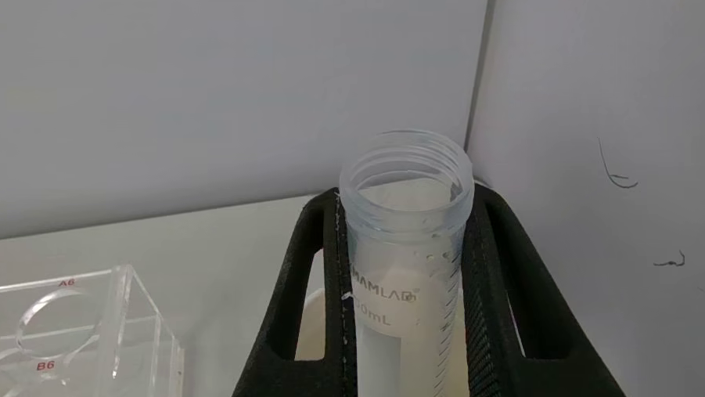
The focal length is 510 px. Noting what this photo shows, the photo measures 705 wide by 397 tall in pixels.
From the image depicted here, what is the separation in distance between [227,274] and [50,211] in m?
0.13

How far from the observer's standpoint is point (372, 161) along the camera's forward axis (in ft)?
0.53

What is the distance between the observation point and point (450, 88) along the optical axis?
31.7 cm

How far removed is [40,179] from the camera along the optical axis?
30.8 centimetres

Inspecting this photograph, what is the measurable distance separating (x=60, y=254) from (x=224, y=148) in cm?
11.8

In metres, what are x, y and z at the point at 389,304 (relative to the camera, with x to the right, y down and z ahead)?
(0.011, 0.032, 0.154)

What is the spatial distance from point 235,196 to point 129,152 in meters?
0.07

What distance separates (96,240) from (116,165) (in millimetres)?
49

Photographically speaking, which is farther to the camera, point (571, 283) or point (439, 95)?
point (439, 95)

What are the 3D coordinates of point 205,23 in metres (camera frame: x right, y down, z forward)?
(-0.074, -0.088, 0.262)

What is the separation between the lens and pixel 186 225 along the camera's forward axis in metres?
0.32

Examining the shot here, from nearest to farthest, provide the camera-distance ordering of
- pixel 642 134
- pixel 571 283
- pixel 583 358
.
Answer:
pixel 583 358
pixel 642 134
pixel 571 283

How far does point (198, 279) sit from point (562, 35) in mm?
226

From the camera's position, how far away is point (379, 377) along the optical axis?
17.4 cm

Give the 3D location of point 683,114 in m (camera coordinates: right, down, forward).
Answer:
(0.104, -0.026, 0.159)

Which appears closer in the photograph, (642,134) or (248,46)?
(642,134)

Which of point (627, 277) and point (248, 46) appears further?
point (248, 46)

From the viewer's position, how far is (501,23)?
0.28m

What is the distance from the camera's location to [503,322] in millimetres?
110

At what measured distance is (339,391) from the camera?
0.322ft

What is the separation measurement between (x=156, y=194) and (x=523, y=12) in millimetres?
242

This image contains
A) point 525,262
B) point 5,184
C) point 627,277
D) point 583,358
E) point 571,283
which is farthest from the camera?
point 5,184

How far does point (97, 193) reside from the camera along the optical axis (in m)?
0.32
